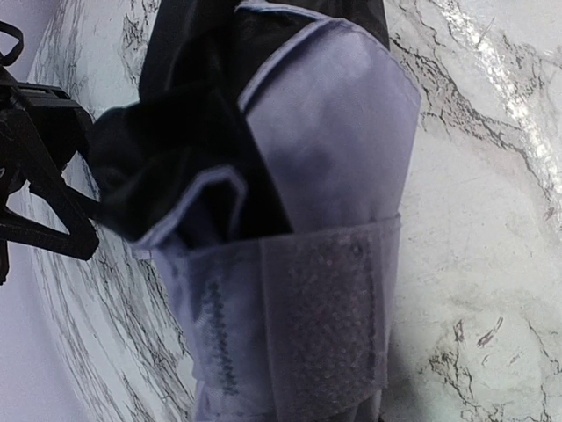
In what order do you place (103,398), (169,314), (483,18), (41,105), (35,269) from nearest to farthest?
(483,18)
(41,105)
(169,314)
(103,398)
(35,269)

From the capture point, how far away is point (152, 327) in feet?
0.580

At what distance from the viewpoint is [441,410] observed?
0.088 m

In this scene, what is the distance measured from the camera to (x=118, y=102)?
0.575ft

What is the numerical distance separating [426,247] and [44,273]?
0.494m

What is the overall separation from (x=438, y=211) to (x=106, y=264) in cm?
22.7

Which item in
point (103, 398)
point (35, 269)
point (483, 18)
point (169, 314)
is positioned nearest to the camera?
point (483, 18)

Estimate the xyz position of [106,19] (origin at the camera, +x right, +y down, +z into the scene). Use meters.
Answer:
(-0.160, -0.175, 0.189)

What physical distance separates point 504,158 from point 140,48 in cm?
20.9

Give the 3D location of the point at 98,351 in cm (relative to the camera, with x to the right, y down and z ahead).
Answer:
(-19.9, 14.2, 24.9)

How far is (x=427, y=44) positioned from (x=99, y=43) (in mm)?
260

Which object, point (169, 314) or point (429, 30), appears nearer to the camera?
point (429, 30)

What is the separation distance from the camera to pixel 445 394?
87 millimetres

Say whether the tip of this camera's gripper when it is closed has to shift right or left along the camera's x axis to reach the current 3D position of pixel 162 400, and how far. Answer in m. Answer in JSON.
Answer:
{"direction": "left", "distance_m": 0.100}

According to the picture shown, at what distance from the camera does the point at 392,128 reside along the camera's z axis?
8.5cm

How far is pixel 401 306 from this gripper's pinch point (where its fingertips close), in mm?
45

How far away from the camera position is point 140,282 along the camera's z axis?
6.96 inches

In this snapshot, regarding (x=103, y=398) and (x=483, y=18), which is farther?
(x=103, y=398)

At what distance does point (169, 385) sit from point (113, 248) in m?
0.108

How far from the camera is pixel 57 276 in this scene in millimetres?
297

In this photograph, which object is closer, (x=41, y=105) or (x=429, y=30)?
(x=429, y=30)

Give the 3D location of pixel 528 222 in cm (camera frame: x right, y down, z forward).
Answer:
(7.5, 0.2, 7.1)

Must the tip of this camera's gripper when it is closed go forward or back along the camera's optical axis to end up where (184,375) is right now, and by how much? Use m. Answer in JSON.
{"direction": "forward", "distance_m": 0.072}

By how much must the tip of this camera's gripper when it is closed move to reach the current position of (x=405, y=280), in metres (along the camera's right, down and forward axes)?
(0.039, -0.032, 0.001)

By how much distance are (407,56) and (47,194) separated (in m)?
0.156

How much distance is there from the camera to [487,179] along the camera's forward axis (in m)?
0.077

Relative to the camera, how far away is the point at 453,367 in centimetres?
8.5
